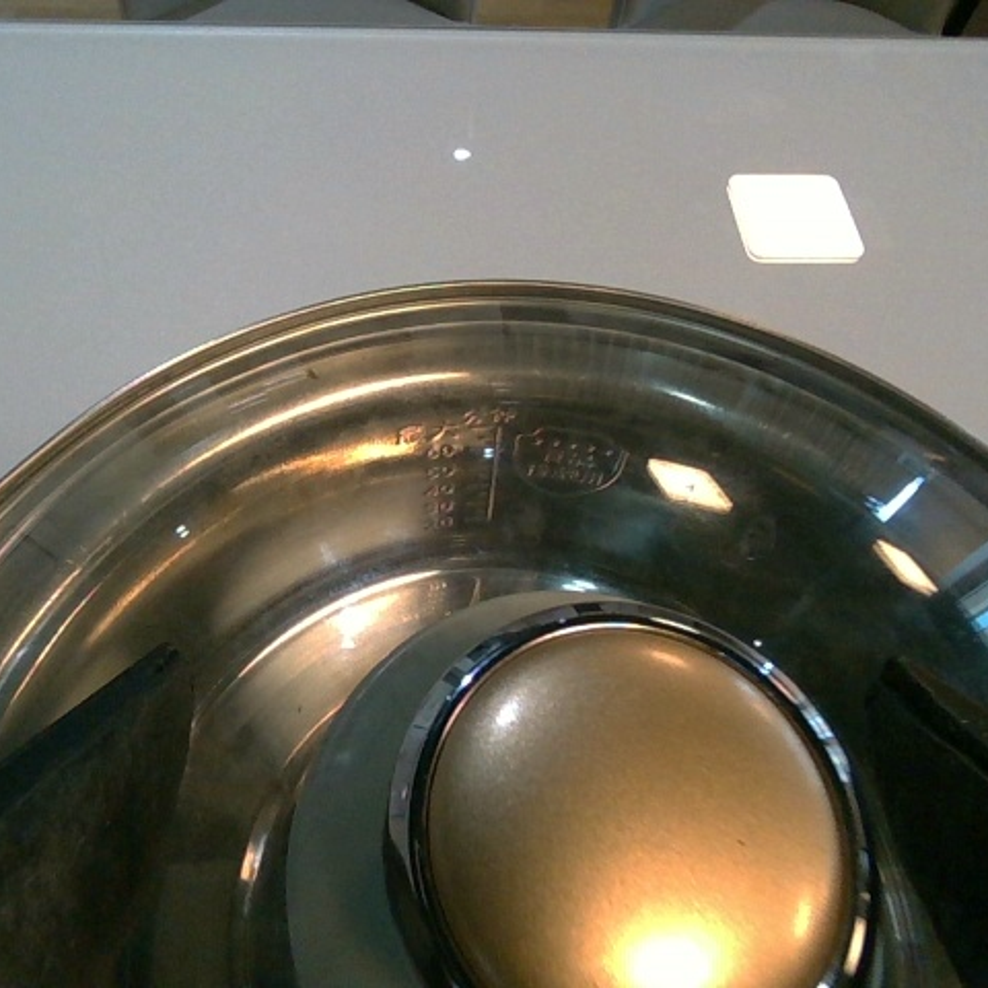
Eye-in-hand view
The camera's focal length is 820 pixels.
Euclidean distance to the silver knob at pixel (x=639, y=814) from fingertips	2.9 centimeters
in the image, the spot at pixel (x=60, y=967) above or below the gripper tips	below
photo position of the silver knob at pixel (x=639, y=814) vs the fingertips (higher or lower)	lower
